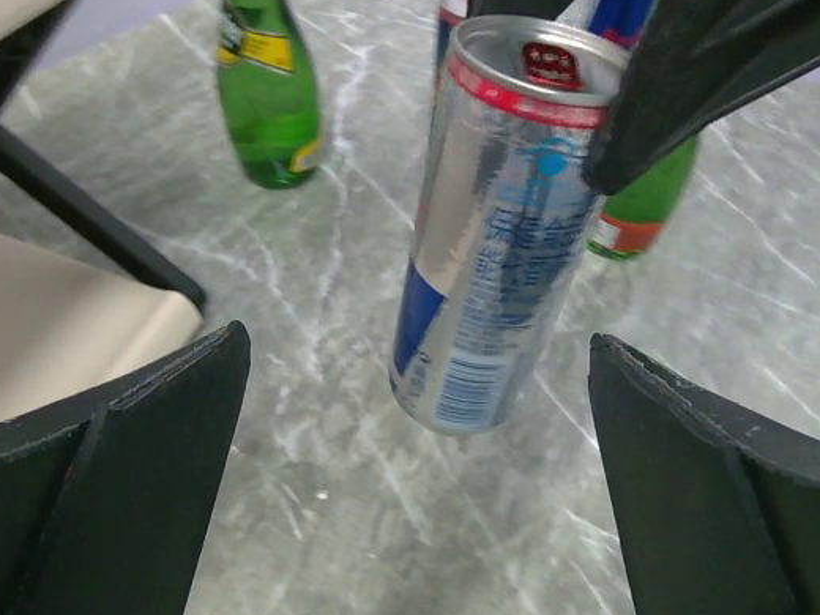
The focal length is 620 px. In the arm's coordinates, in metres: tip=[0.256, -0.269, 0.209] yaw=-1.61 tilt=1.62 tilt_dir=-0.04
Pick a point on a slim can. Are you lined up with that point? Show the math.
Slim can: pixel (508, 208)
Going straight down, the gripper lands at: (409, 583)
Error right in the image ≈ 0.022 m
Error up in the image ≈ 0.030 m
Image right, in the arm's axes = (cos(yaw), sin(yaw)) = (cos(-1.61), sin(-1.61)) = (-0.039, -0.999)
Image up, in the arm's axes = (-sin(yaw), cos(yaw)) = (0.999, -0.039)
Move = error right · image right + error up · image up = 0.022 · (-0.039, -0.999) + 0.030 · (0.999, -0.039) = (0.029, -0.023) m
Goal = tip + move = (0.256, -0.269) + (0.029, -0.023) = (0.285, -0.292) m
Distance to move = √(0.029² + (-0.023)²) = 0.037 m
Lined up (within 0.02 m)? 0.037 ≥ 0.02, so no
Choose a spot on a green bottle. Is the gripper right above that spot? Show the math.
Green bottle: pixel (265, 67)
Going straight down, the gripper lands at: (409, 583)
Error right in the image ≈ -0.101 m
Error up in the image ≈ 0.262 m
Image right, in the arm's axes = (cos(yaw), sin(yaw)) = (cos(-1.61), sin(-1.61)) = (-0.039, -0.999)
Image up, in the arm's axes = (-sin(yaw), cos(yaw)) = (0.999, -0.039)
Move = error right · image right + error up · image up = -0.101 · (-0.039, -0.999) + 0.262 · (0.999, -0.039) = (0.266, 0.091) m
Goal = tip + move = (0.256, -0.269) + (0.266, 0.091) = (0.522, -0.178) m
Distance to move = √(0.266² + 0.091²) = 0.281 m
Lined up (within 0.02 m)? 0.281 ≥ 0.02, so no
